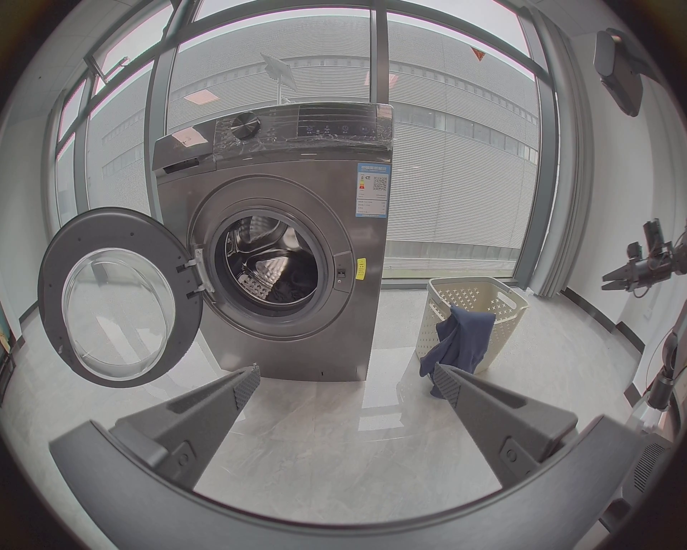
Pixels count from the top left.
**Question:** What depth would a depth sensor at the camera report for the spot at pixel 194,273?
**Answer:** 16.2 inches

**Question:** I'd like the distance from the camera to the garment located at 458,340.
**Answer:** 18.3 inches

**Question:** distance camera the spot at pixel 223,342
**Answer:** 21.8 inches

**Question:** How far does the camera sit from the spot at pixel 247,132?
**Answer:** 11.3 inches

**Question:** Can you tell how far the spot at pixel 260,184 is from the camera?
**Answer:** 13.9 inches

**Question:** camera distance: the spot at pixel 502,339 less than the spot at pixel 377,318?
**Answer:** yes

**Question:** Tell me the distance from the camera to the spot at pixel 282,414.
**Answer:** 20.5 inches

